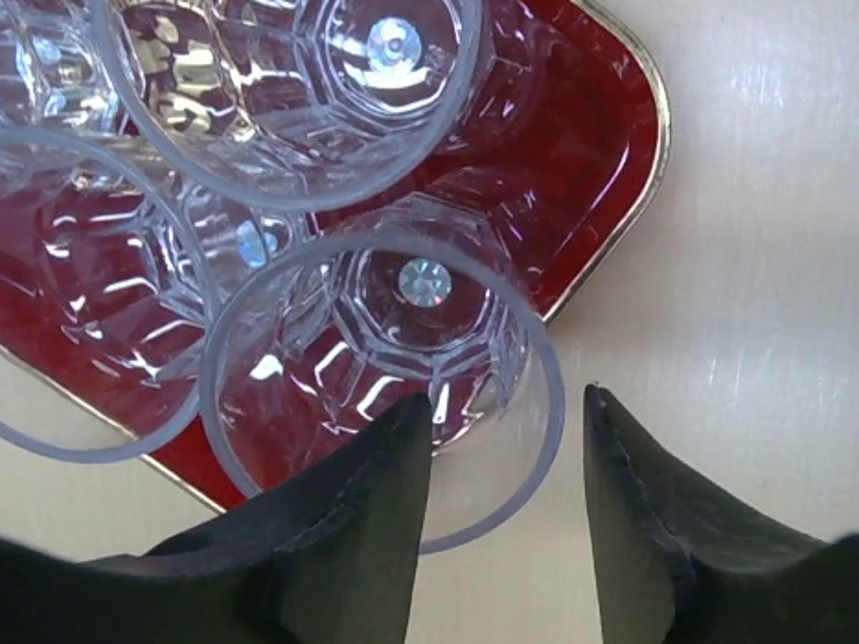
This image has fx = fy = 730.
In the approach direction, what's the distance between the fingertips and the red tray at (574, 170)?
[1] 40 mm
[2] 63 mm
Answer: 2
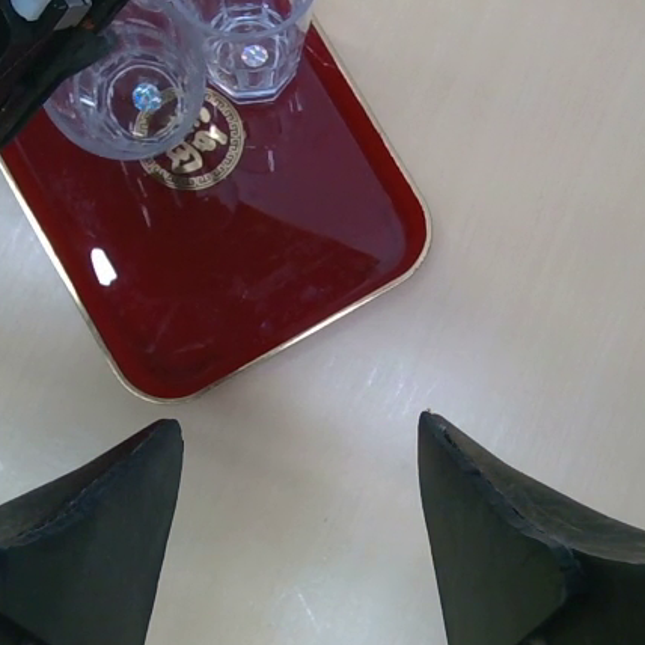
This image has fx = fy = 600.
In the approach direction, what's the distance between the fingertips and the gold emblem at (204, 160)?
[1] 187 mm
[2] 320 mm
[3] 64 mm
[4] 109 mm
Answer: 1
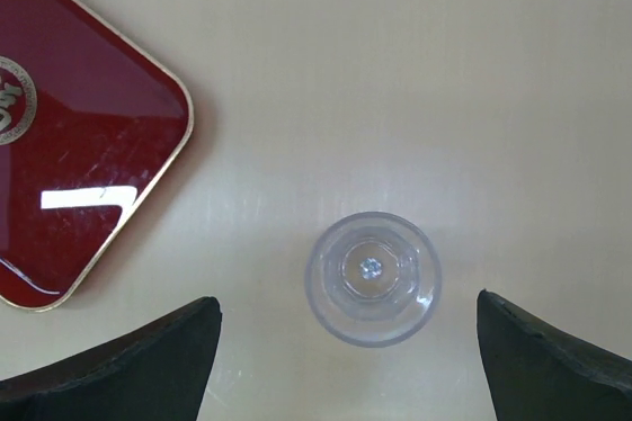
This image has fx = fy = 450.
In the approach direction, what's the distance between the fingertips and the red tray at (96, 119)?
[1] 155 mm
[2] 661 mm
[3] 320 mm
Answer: 1
